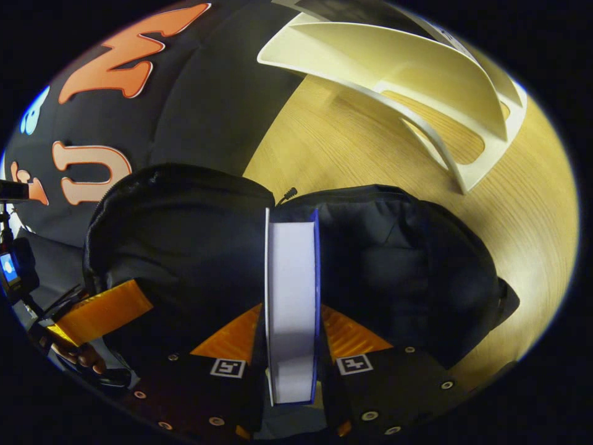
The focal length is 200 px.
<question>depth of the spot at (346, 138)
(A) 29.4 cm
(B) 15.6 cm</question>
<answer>A</answer>
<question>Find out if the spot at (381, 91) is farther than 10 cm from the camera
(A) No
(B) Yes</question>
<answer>B</answer>
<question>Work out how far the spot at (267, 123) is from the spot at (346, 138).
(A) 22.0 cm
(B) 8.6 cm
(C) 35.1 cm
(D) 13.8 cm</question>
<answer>C</answer>
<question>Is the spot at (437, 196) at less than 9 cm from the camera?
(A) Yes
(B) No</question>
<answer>B</answer>
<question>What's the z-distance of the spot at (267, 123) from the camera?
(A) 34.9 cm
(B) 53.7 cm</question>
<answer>B</answer>
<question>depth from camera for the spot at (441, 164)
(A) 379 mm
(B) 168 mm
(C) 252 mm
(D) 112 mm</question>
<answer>B</answer>
